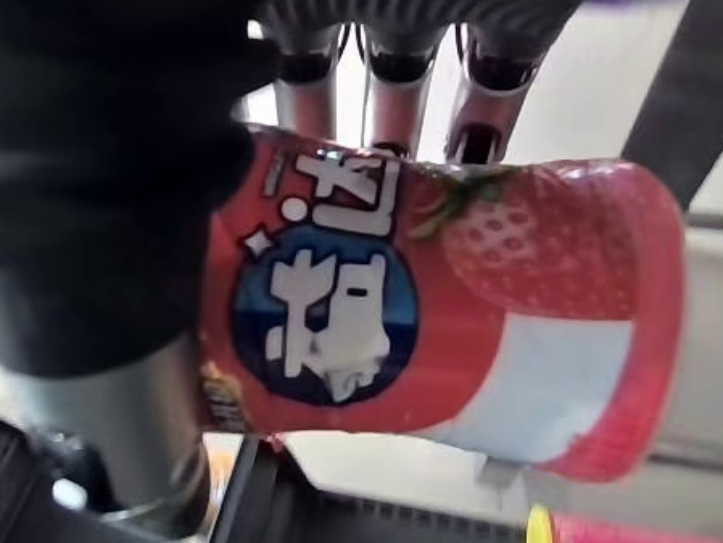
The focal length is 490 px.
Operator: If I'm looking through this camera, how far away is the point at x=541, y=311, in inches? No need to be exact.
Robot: 3in
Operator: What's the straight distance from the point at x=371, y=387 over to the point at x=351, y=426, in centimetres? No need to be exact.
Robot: 1cm
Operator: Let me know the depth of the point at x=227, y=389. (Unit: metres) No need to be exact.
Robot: 0.08m
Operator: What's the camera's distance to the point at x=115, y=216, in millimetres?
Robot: 50mm
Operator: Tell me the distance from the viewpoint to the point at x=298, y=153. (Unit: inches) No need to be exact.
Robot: 3in
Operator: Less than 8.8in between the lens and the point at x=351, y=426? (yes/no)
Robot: yes
